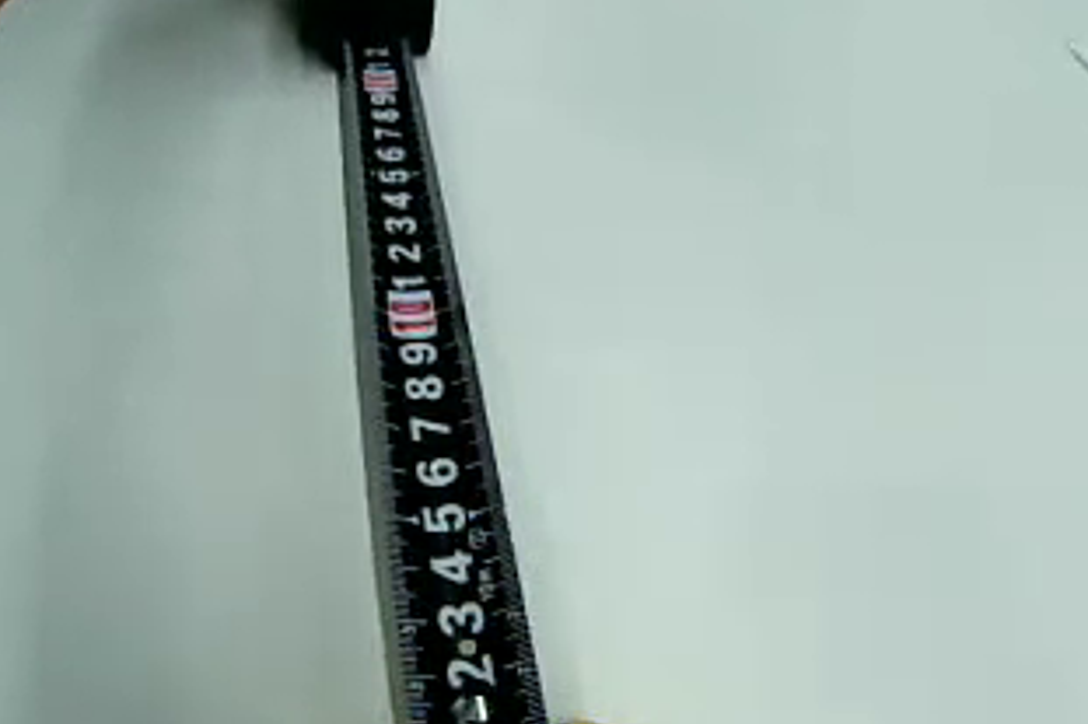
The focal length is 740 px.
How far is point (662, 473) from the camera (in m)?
0.158
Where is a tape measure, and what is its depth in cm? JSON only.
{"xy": [470, 687], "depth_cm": 12.0}
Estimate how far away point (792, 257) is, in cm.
19.2
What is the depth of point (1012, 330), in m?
0.177
